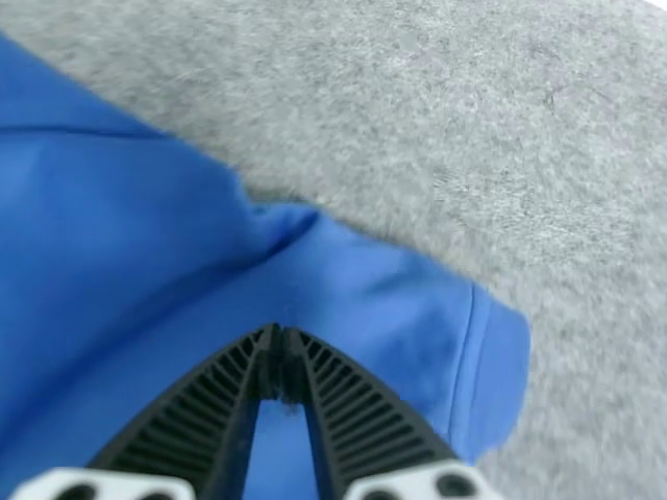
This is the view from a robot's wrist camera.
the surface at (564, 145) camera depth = 22.8 cm
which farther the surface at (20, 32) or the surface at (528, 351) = the surface at (20, 32)
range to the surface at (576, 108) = 23.6 cm
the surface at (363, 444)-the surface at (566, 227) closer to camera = the surface at (363, 444)
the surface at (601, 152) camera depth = 22.8 cm
